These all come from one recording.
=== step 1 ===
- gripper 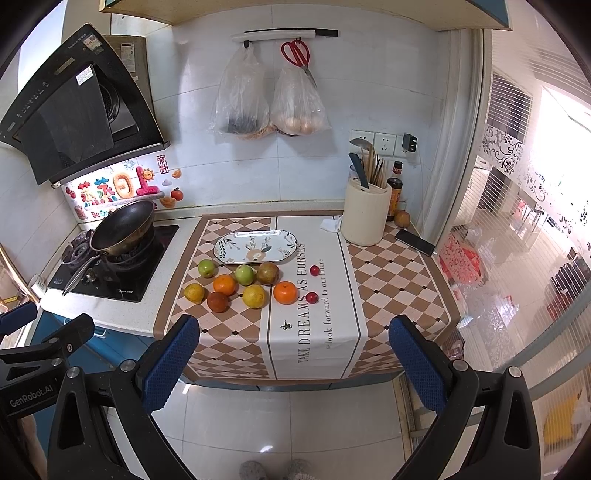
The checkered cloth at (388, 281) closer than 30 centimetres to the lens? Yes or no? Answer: No
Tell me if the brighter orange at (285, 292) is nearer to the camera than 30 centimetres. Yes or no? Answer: No
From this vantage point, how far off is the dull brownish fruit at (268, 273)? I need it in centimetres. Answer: 62.7
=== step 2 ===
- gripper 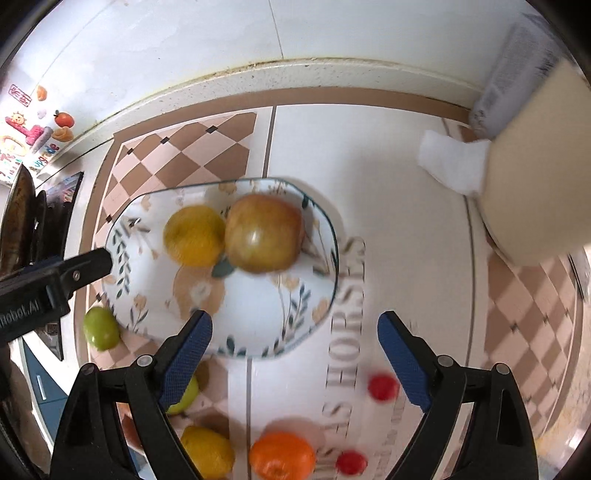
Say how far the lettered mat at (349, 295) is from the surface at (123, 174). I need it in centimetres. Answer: 36.8
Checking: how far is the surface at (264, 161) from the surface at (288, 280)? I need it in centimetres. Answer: 13.3
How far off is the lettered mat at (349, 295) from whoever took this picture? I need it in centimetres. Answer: 19.9
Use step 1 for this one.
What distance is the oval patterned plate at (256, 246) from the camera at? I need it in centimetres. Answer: 77.3
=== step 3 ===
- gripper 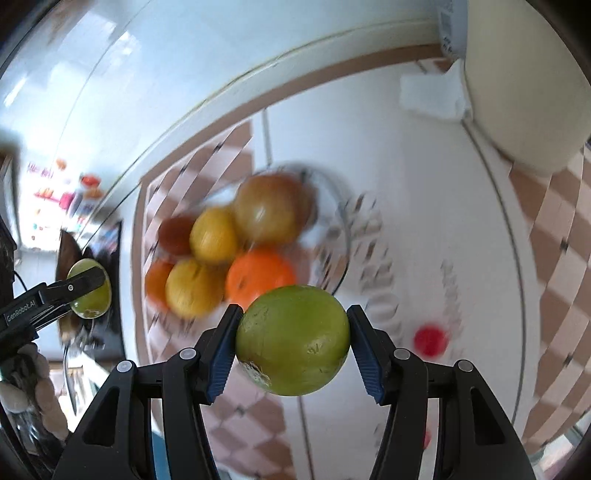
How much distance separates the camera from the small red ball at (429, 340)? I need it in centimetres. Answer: 13.8
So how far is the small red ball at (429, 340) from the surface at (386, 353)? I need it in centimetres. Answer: 9.7
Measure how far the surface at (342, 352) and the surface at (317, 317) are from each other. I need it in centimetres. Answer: 2.0
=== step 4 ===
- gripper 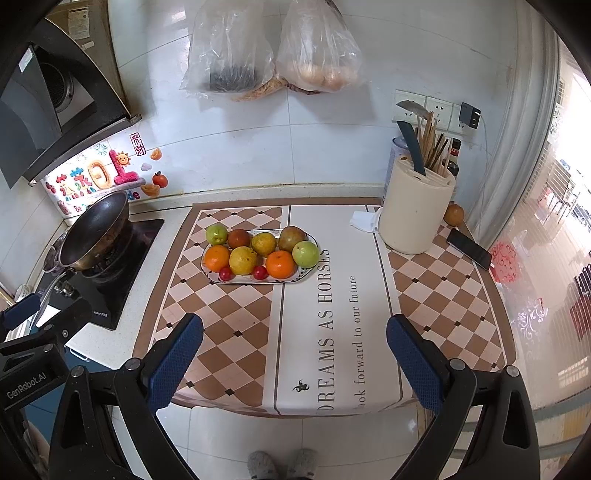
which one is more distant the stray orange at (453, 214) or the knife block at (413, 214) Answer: stray orange
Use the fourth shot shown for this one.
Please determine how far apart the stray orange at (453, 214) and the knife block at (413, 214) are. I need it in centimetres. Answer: 24.5
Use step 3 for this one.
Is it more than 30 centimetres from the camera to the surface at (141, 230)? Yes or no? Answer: Yes
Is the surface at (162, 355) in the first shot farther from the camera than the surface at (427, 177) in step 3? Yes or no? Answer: No
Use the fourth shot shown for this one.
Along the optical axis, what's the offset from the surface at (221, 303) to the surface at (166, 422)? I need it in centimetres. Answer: 37.6
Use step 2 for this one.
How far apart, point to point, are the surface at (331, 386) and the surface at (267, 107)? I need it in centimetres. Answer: 32.9
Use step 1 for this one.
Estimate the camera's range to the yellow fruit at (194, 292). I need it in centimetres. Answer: 58.1
